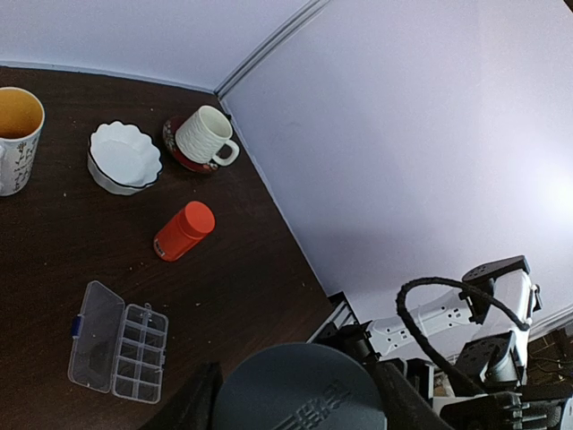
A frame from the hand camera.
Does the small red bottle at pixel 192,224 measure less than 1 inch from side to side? no
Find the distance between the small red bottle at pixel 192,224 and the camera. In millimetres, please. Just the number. 396
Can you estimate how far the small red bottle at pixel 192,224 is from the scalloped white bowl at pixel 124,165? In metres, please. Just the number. 0.195
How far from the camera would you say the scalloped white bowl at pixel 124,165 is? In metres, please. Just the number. 0.458
